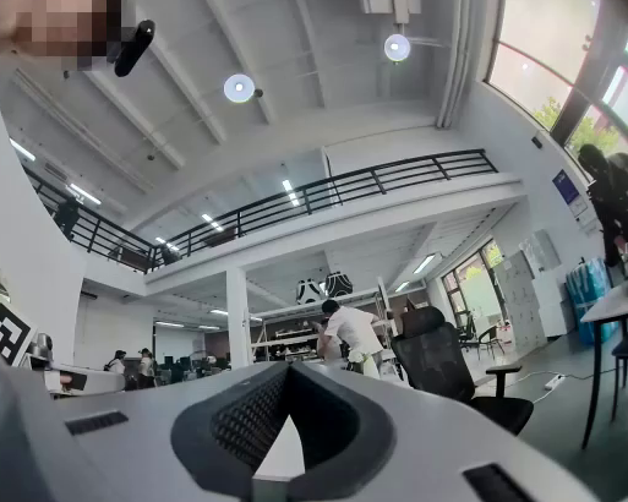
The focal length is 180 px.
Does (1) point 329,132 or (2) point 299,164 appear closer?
(1) point 329,132

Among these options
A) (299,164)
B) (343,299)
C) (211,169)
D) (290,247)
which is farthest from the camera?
(299,164)

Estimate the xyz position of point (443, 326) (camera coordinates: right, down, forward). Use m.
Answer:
(0.934, 0.507, 1.120)

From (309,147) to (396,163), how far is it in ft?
6.238

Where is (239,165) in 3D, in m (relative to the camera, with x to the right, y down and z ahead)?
(-1.795, -2.147, 4.186)

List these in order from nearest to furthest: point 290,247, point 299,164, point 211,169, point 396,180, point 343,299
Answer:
point 343,299 → point 290,247 → point 396,180 → point 211,169 → point 299,164

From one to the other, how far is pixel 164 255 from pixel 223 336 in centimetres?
352.5

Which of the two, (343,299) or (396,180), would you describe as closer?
(343,299)

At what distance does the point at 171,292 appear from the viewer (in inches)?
117.45

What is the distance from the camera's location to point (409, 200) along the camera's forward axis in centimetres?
256.5

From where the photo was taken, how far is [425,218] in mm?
2513

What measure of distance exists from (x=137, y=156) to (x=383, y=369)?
7920 millimetres

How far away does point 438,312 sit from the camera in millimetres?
1142

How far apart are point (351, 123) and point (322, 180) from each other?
202.8 centimetres

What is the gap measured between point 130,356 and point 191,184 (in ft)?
16.132

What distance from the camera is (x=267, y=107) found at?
3959 mm

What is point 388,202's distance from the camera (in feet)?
8.474

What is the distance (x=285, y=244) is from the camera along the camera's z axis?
2.708 meters

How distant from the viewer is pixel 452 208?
2.444 meters

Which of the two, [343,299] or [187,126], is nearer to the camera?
[343,299]

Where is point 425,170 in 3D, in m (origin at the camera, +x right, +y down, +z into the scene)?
(2.066, -1.501, 3.108)

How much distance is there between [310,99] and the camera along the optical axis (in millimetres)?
4109

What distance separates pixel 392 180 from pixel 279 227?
82.17 inches
